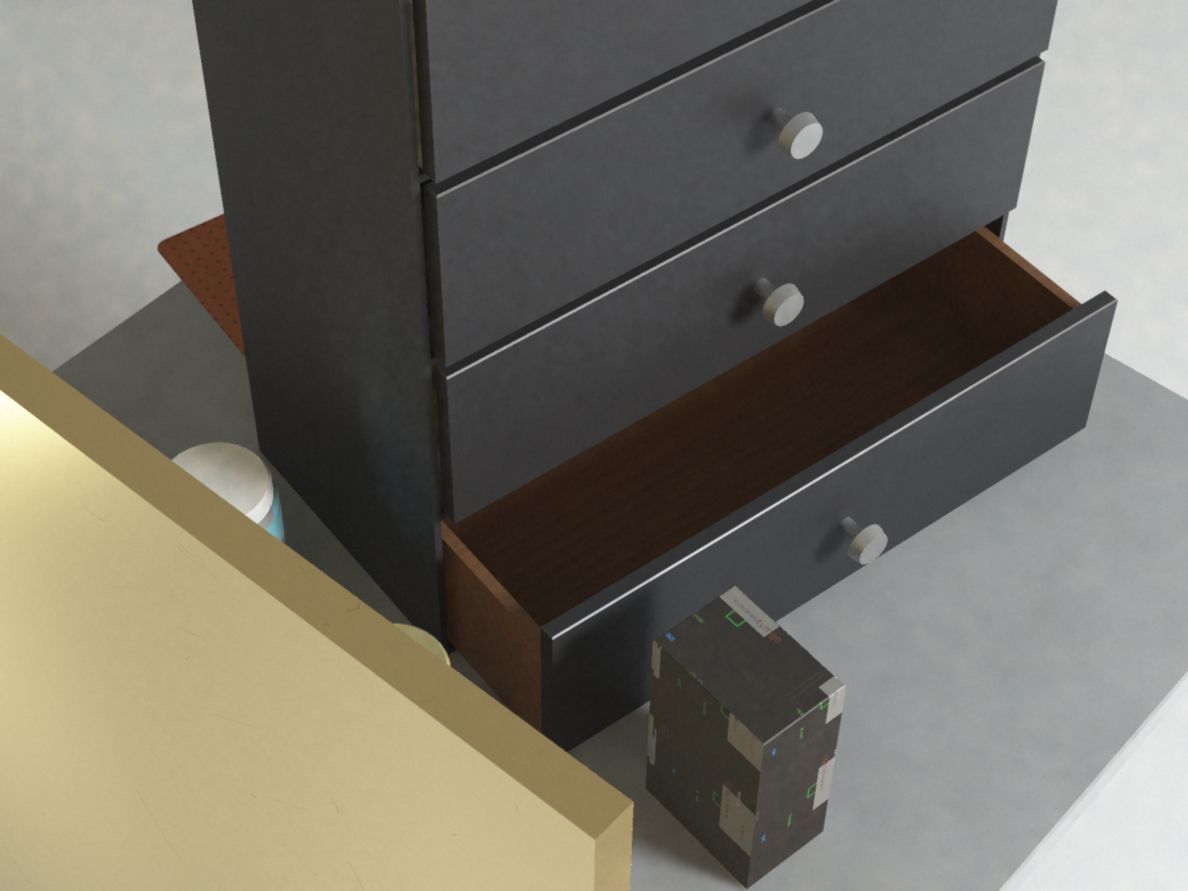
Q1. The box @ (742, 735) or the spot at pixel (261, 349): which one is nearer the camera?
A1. the box @ (742, 735)

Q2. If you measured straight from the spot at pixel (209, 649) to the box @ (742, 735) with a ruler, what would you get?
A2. ~0.45 m

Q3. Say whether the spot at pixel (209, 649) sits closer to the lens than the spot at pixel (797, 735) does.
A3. yep

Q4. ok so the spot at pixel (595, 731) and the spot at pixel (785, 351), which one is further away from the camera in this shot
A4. the spot at pixel (785, 351)

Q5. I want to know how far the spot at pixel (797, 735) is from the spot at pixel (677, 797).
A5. ~0.13 m

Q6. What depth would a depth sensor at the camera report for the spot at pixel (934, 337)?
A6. ~1.69 m

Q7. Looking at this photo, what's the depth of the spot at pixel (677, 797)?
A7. ~1.40 m

